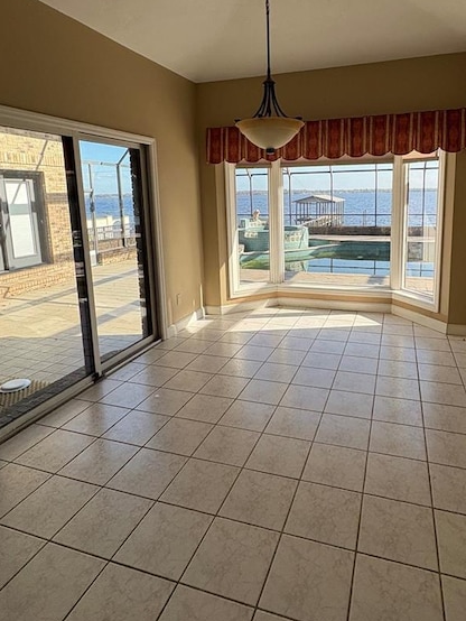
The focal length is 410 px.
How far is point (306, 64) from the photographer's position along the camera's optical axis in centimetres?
371

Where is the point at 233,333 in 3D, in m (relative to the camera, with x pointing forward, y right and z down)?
(4.43, 0.03, 0.21)

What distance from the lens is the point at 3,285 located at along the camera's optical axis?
2957 millimetres

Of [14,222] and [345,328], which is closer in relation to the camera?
[14,222]

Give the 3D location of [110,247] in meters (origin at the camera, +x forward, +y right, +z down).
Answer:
(3.60, -1.04, -0.57)

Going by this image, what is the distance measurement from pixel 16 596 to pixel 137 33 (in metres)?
3.55

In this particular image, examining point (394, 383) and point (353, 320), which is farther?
point (353, 320)

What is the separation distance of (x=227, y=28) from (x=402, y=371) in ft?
10.7

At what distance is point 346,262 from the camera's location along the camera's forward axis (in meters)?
4.94

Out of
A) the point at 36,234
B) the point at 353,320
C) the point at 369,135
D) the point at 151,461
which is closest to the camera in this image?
the point at 151,461

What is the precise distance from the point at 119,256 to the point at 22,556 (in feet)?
7.62

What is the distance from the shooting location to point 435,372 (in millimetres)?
3226

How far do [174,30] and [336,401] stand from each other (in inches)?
128

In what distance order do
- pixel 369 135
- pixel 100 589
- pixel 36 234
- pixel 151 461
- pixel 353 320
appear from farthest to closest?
pixel 353 320
pixel 369 135
pixel 36 234
pixel 151 461
pixel 100 589

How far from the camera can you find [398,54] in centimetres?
338

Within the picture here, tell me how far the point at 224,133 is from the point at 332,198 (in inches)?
58.4

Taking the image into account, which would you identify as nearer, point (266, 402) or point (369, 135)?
point (266, 402)

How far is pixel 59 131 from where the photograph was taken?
9.43 ft

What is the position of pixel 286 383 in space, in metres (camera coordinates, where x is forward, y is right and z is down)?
(3.26, 0.44, 0.55)

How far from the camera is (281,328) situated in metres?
4.46

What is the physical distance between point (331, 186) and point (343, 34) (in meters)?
1.75

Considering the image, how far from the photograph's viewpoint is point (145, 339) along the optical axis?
4.23 metres

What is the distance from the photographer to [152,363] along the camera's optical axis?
3.81 metres
